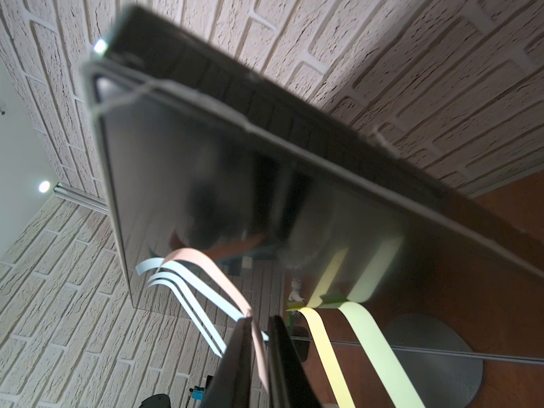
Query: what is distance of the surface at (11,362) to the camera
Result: I'd say 58.2 centimeters.
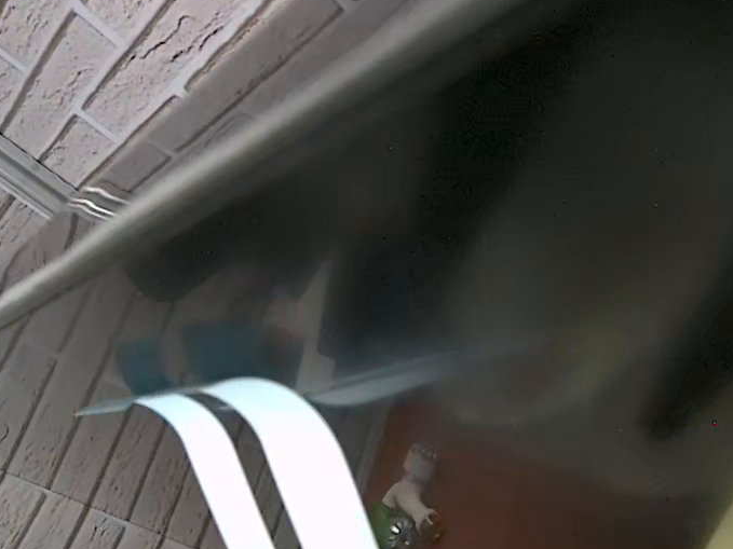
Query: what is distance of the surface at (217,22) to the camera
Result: I'd say 55.2 centimeters.
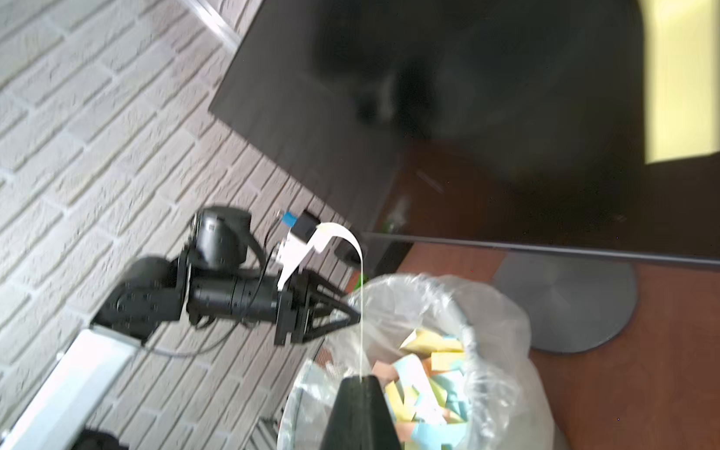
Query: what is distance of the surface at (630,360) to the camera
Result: I'd say 35.8 centimeters.
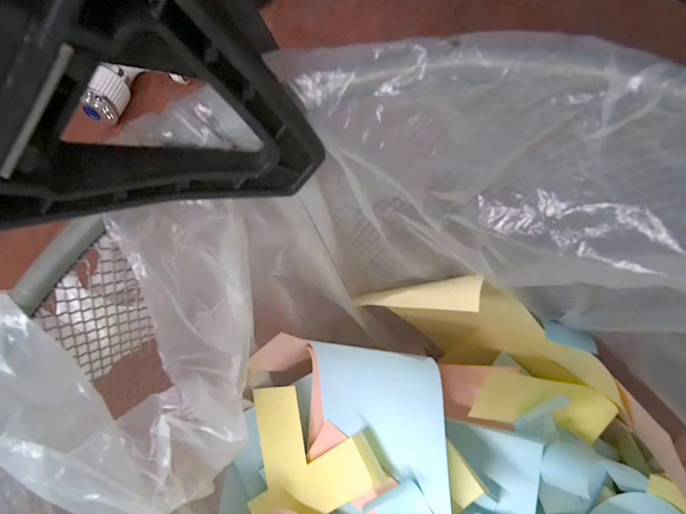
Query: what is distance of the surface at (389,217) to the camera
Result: I'd say 20.0 centimeters.
